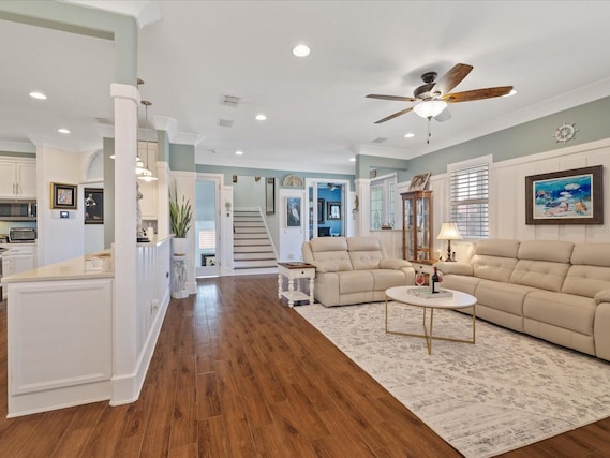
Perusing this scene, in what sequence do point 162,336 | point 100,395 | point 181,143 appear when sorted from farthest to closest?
point 181,143 → point 162,336 → point 100,395

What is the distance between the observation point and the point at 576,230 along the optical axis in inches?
152

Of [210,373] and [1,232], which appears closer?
[210,373]

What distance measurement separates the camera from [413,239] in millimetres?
5934

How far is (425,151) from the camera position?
20.6 ft

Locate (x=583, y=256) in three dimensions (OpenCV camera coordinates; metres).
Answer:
(3.19, 0.32, 3.43)

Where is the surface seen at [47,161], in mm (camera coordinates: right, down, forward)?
(-4689, -1231, 5242)

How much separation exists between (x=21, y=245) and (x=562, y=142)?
28.1 ft

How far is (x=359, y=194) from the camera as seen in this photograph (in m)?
6.23

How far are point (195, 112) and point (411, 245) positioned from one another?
181 inches

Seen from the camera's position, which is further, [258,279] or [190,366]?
[258,279]

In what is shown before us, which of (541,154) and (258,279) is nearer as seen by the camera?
(541,154)

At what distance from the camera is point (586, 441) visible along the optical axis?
67.6 inches

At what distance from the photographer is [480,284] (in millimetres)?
3818

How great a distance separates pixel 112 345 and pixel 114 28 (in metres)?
2.29

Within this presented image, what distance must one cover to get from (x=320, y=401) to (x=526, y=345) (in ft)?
7.67

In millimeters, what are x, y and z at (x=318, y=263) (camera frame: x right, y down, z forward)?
(223, 558, 4783)

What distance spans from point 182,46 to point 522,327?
4525 mm

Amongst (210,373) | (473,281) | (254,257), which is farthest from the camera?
(254,257)

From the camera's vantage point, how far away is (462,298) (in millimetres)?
3116

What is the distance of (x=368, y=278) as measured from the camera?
458 cm

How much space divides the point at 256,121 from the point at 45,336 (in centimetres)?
382

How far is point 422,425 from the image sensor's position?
6.03 ft
